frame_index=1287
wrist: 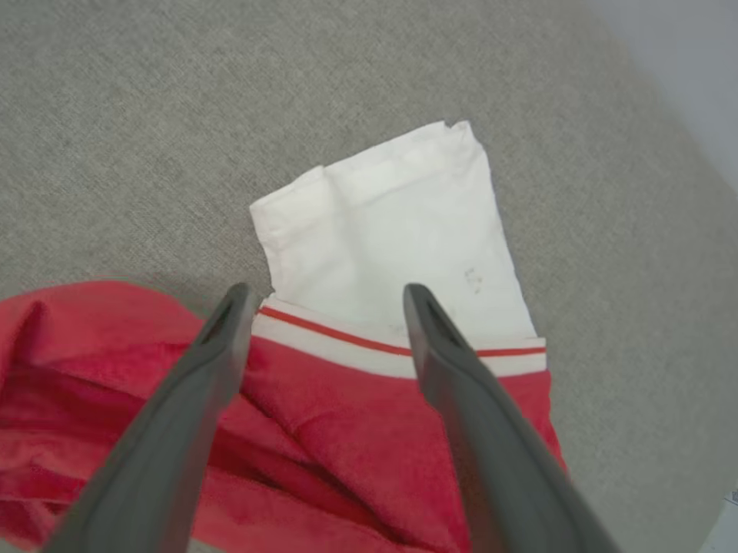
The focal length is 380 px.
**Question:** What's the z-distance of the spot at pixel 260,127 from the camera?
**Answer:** 16.8 cm.

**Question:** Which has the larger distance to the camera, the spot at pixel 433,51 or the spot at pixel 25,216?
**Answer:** The spot at pixel 433,51.

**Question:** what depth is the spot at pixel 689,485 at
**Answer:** 27.5 cm.

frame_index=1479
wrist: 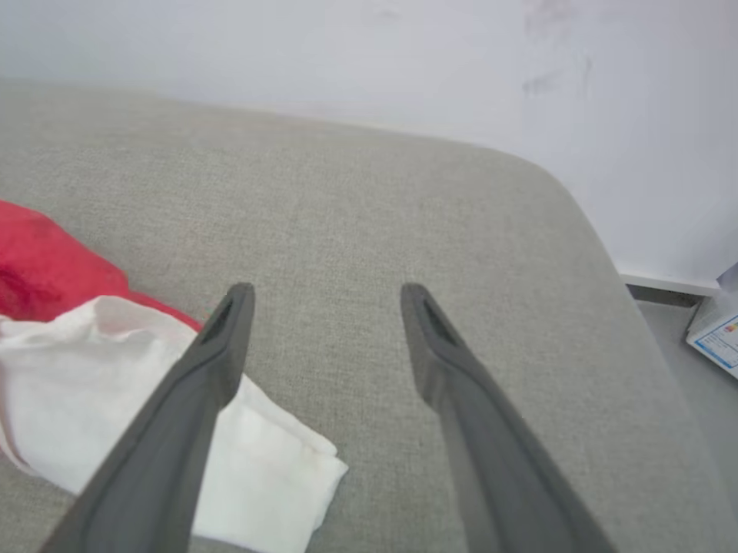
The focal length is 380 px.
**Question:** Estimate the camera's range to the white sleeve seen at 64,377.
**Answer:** 12.4 cm.

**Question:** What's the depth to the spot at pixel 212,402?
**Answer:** 7.4 cm.

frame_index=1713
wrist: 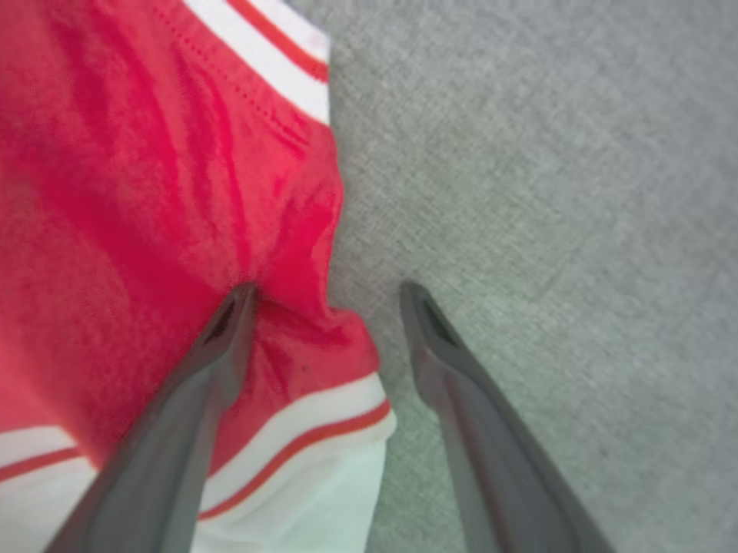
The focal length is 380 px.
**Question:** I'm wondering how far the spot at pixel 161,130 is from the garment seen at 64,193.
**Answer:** 2.8 cm.

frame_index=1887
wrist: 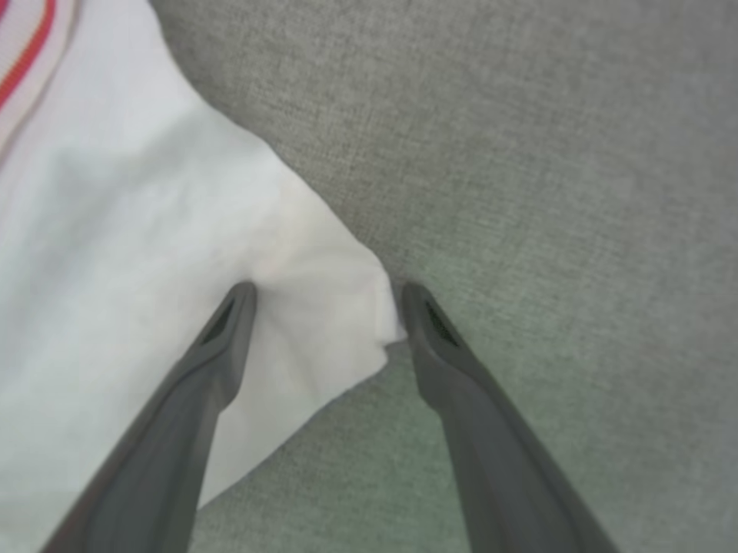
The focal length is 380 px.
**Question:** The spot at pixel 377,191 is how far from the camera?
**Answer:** 9.5 cm.

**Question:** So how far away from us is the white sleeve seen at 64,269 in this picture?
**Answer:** 8.4 cm.

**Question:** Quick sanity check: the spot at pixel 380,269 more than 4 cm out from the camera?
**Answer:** Yep.

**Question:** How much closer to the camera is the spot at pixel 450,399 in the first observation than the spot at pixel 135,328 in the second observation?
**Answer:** 5.5 cm.

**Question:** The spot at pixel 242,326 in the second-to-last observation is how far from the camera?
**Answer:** 8.3 cm.

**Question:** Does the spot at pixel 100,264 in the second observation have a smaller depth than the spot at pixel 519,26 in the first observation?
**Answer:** Yep.

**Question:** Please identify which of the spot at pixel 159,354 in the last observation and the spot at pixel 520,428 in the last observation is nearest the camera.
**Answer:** The spot at pixel 520,428 in the last observation.

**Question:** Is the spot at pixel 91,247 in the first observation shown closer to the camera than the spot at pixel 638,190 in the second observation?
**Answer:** Yep.

